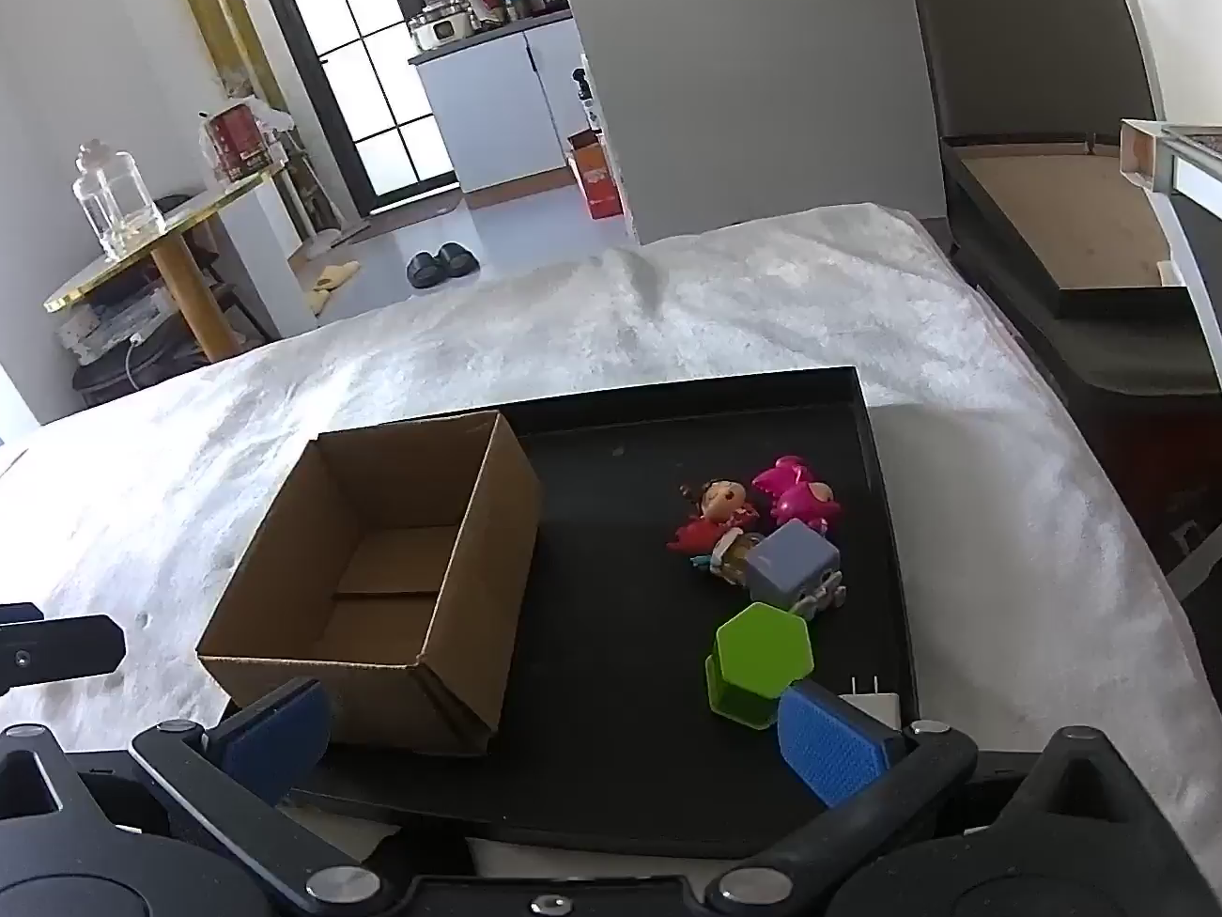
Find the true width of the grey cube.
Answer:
About 5.4 cm across.
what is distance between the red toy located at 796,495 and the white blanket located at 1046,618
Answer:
About 17.2 cm.
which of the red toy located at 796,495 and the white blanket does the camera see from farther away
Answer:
I'd go with the red toy.
